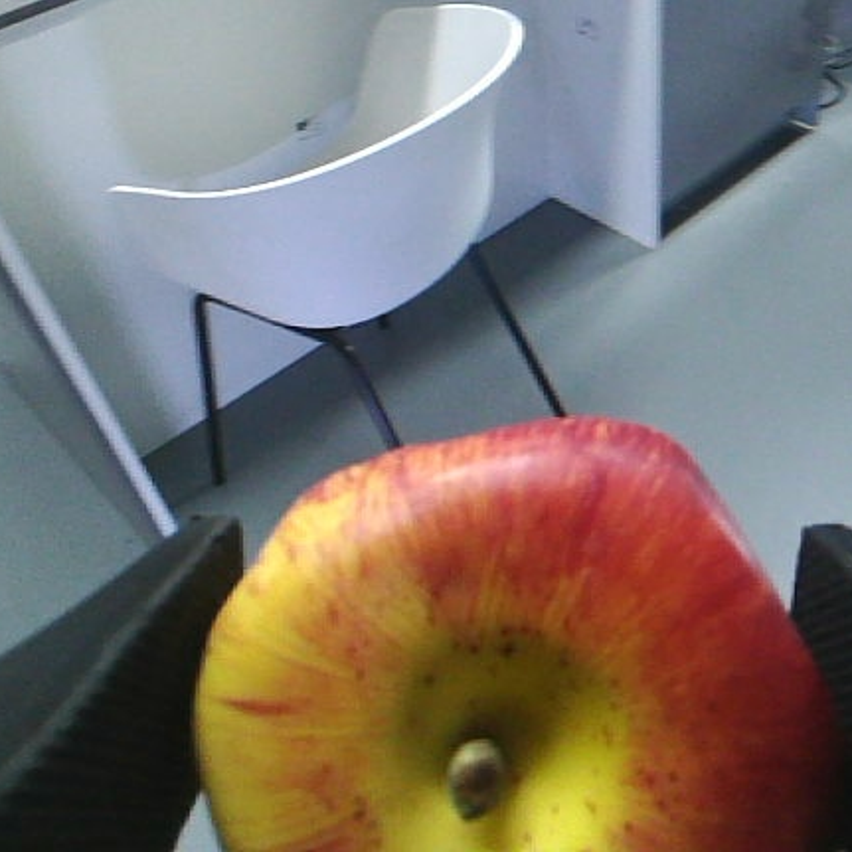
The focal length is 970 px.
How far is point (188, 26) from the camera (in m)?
1.330
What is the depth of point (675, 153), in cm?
203.2
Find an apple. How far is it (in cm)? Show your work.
Pixel: (509, 639)
Edges: (210, 634), (797, 634)
Apparent size = 797 - 210 = 587 px
Actual size ≈ 6.1 cm
Distance = focal length · actual size / apparent size = 970 · 6.1 / 587 = 10.1 cm
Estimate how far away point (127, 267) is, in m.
1.428
